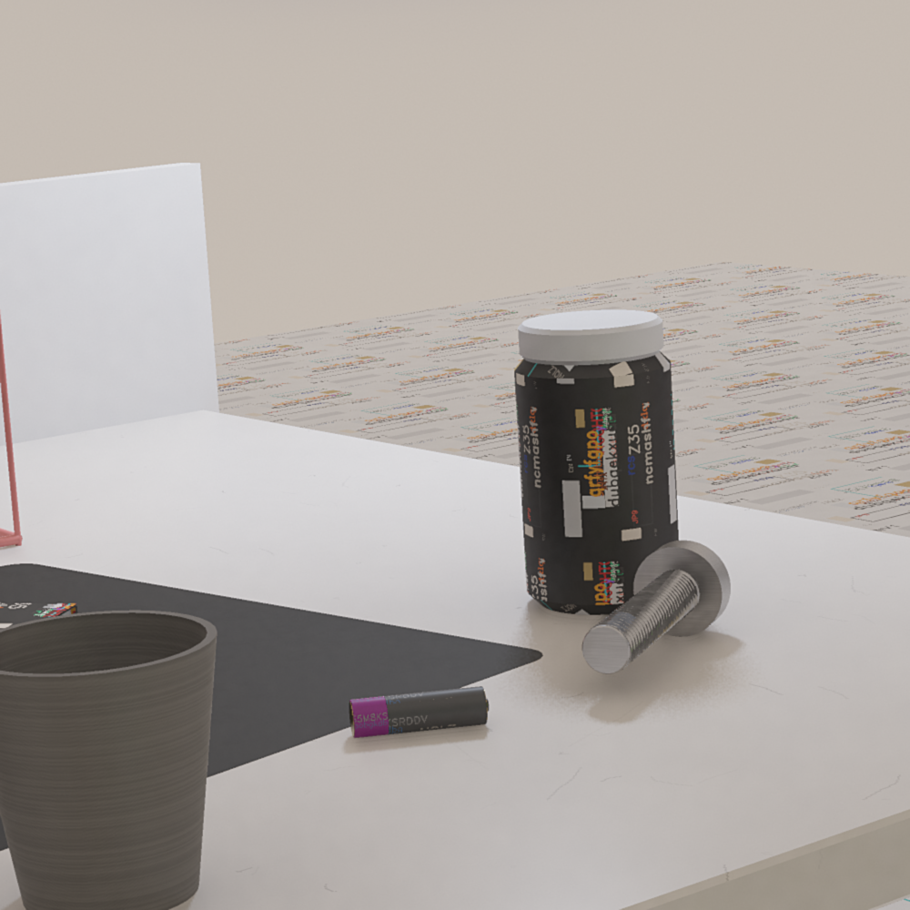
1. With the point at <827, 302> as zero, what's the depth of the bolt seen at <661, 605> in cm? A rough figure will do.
approximately -540 centimeters
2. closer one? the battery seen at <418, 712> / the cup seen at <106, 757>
the cup
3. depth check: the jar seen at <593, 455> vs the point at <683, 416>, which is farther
the point at <683, 416>
